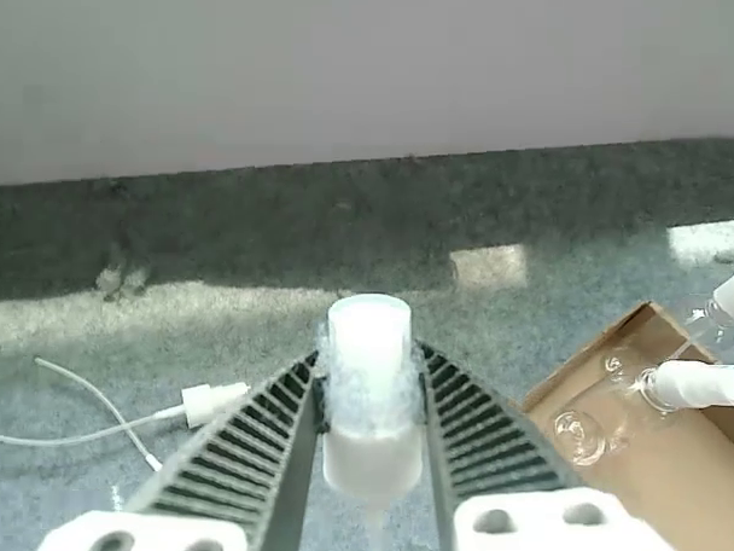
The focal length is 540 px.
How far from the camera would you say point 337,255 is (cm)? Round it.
I'd say 41 centimeters.
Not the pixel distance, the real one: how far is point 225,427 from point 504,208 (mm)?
Just about 389 millimeters.
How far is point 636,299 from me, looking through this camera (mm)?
Estimated at 424 millimeters.
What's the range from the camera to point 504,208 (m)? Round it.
It's about 0.45 meters away.
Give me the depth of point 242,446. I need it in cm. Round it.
It's about 10 centimeters away.
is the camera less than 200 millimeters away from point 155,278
No
